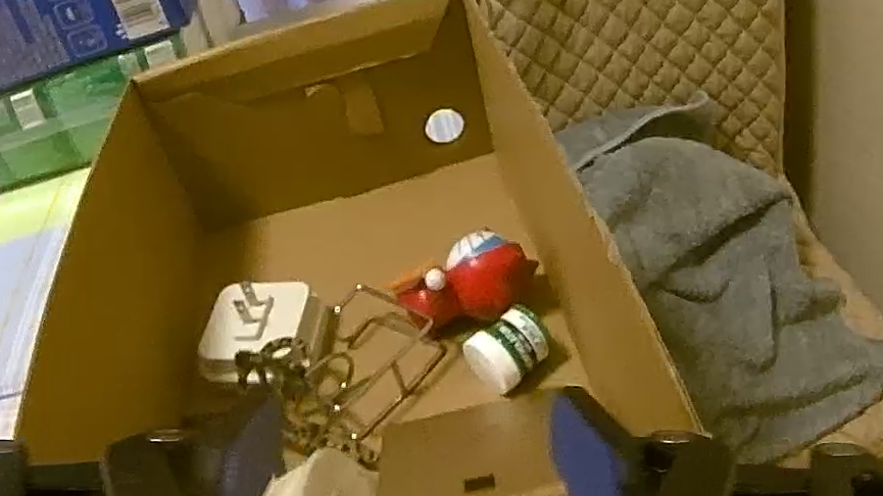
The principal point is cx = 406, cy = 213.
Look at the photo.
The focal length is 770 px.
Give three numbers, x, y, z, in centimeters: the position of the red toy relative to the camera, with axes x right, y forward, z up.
(3.0, 37.3, -2.7)

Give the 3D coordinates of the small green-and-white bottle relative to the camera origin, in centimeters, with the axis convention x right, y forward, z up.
(4.4, 35.5, -5.9)

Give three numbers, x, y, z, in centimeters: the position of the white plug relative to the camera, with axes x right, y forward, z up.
(-8.4, 39.5, -5.2)

